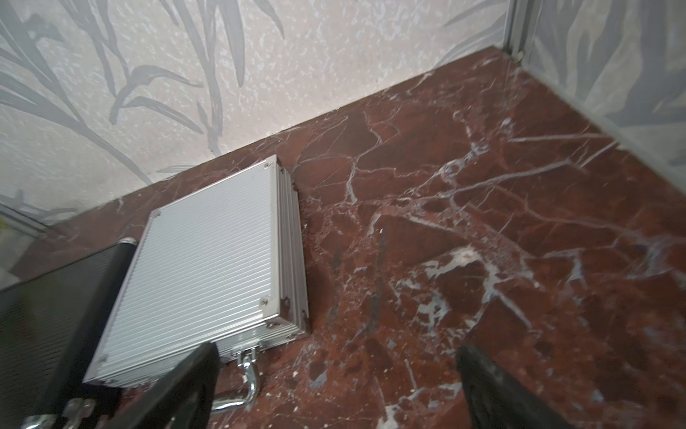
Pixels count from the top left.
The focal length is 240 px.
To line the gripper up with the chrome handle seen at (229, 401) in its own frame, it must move 160 millimetres down.
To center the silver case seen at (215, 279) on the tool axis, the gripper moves 120 millimetres left and 72 millimetres down.
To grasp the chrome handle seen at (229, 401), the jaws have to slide left.
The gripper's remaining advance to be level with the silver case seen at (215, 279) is 125 millimetres.
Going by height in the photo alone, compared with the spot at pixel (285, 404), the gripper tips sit higher.
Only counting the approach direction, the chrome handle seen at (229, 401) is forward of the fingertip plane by 68 millimetres.
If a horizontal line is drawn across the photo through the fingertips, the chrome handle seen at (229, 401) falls below it.
